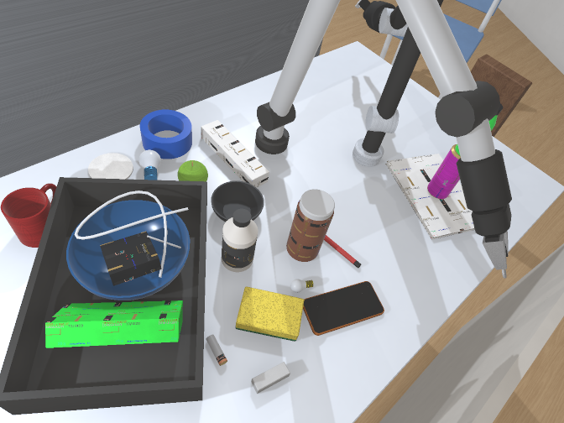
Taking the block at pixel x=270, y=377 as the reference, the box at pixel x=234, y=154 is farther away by 0.264 m.
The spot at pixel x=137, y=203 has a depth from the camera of 0.781 m.
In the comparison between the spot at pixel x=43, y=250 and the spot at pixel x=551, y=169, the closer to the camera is the spot at pixel x=43, y=250.
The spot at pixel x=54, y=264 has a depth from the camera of 0.732 m.
